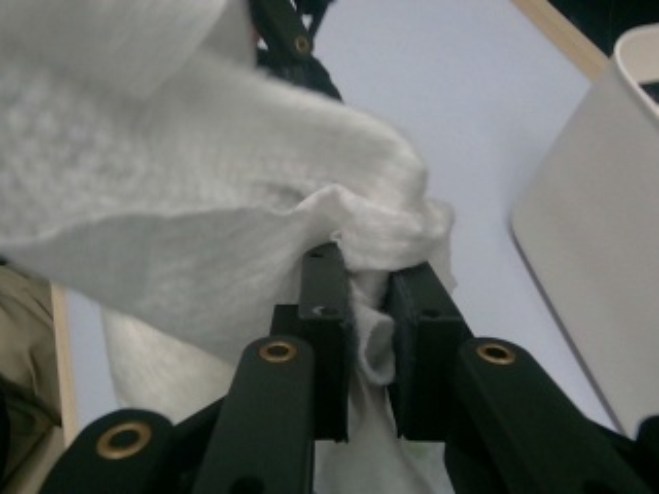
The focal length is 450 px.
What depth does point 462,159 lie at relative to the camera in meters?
0.386

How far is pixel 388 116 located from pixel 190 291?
347 mm

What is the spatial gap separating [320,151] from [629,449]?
72mm

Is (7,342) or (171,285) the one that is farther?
(7,342)

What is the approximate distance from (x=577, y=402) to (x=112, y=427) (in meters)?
0.301

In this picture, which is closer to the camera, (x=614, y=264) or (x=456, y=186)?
(x=614, y=264)

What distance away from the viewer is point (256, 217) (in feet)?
0.298

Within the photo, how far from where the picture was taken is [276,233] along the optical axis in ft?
0.307

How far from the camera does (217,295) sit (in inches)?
3.75

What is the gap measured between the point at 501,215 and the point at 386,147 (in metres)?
0.289

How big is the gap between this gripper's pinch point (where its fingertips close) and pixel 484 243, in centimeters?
25.5

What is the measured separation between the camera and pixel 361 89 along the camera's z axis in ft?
1.384

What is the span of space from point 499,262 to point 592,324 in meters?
0.076

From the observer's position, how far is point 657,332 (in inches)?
9.18

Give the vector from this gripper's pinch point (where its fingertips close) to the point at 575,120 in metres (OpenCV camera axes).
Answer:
(0.137, -0.080, 0.149)

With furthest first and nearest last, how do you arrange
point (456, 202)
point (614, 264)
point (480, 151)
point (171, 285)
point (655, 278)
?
point (480, 151) > point (456, 202) > point (614, 264) > point (655, 278) > point (171, 285)

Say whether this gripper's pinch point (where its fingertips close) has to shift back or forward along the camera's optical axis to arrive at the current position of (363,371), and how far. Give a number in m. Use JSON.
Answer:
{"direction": "back", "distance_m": 0.026}

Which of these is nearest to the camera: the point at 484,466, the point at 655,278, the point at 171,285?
the point at 484,466

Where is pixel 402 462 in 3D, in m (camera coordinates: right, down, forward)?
(0.014, 0.042, 0.089)

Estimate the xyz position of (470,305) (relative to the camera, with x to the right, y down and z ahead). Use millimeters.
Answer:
(97, 40, 312)

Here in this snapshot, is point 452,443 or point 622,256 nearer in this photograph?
point 452,443

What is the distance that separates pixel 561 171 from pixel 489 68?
8.80 inches

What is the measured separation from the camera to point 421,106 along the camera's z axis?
0.418 metres

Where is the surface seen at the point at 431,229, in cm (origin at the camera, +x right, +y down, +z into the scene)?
(2.2, -0.4, 9.6)

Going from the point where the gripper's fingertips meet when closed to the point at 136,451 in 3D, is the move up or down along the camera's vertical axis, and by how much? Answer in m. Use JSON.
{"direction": "down", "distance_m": 0.018}

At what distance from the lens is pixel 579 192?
266 millimetres

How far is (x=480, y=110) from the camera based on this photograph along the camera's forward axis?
0.421m
